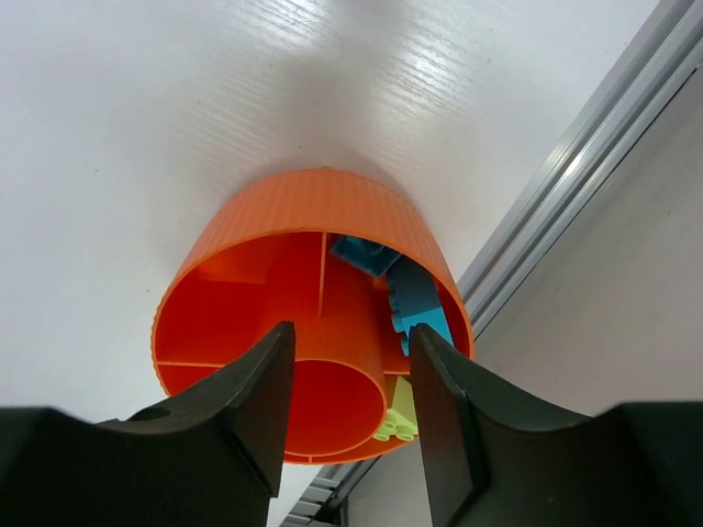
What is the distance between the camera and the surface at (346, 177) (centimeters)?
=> 23.2
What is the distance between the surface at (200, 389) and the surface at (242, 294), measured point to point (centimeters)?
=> 16.7
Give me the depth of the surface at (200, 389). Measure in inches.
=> 3.5
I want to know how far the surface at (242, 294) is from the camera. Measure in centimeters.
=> 25.2
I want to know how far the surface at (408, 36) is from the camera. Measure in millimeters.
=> 215
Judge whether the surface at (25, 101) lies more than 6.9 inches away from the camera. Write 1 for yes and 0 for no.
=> 1
